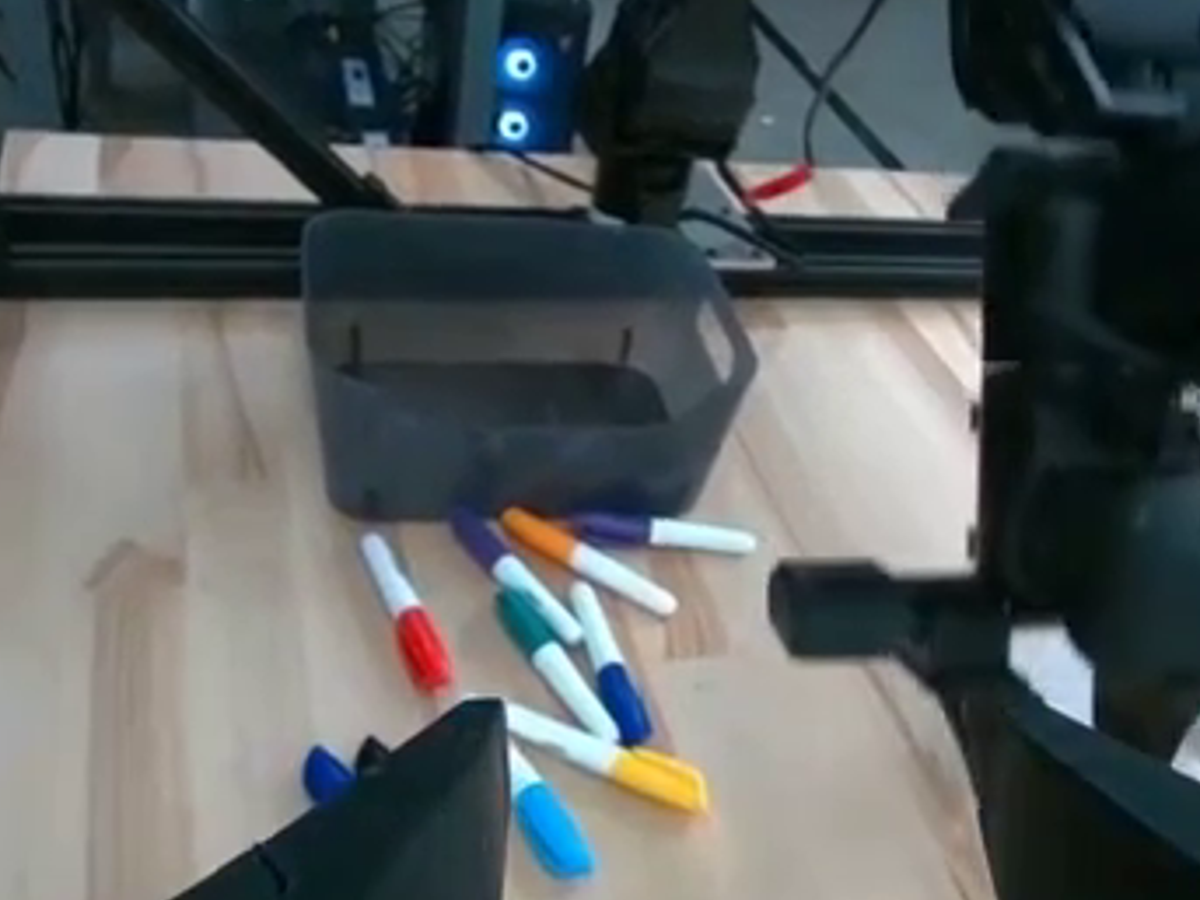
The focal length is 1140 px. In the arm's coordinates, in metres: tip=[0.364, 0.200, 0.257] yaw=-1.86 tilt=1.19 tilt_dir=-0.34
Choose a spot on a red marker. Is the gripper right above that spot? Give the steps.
Red marker: at (428, 660)
Spot straight below the gripper: below the picture
Offset right in the picture ~ -0.071 m
Offset up in the picture ~ 0.235 m
Picture right, in the arm's axes = (cos(yaw), sin(yaw)) = (cos(-1.86), sin(-1.86)) = (-0.285, -0.958)
Picture up, in the arm's axes = (-sin(yaw), cos(yaw)) = (0.958, -0.285)
Move = offset right * picture right + offset up * picture up = -0.071 * (-0.285, -0.958) + 0.235 * (0.958, -0.285) = (0.245, 0.001) m
Goal = tip + move = (0.364, 0.200) + (0.245, 0.001) = (0.609, 0.201) m
Distance to move = sqrt(0.245**2 + 0.001**2) = 0.245 m
Lined up (within 0.02 m)? 0.245 >= 0.02, so no
